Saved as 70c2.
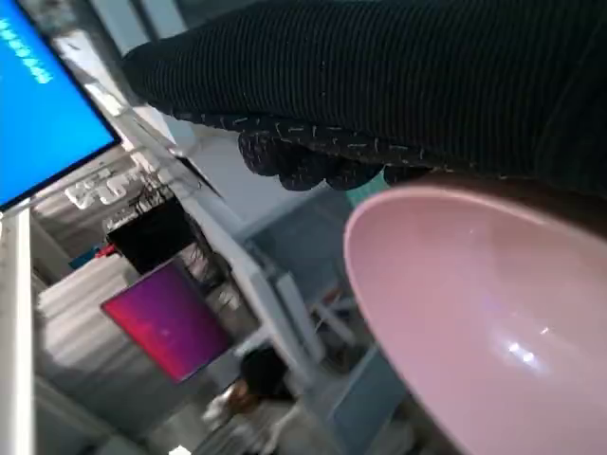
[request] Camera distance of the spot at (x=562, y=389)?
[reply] 14.8 cm
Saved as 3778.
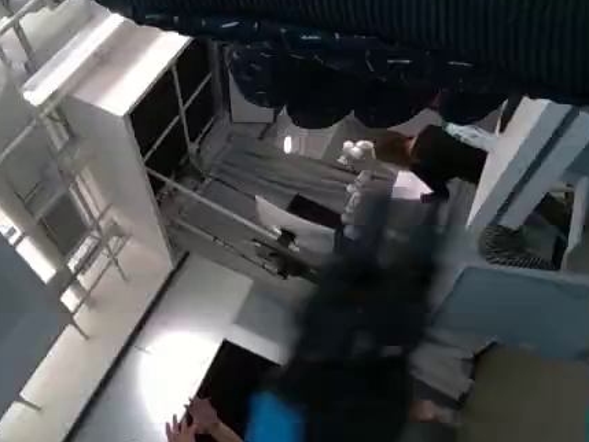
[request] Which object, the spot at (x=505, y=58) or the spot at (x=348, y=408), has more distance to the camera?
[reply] the spot at (x=348, y=408)
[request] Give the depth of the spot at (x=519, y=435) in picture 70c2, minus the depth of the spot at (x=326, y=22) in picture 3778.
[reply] 8.9 cm
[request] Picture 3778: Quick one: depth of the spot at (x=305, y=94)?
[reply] 10.7 cm
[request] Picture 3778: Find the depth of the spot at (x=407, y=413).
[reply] 22.4 cm
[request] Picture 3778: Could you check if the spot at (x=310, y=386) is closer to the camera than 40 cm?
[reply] yes
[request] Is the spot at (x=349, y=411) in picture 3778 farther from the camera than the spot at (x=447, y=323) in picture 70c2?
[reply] yes
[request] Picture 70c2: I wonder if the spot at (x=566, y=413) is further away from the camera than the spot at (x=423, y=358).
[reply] no
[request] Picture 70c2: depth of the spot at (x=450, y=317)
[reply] 17.0 cm
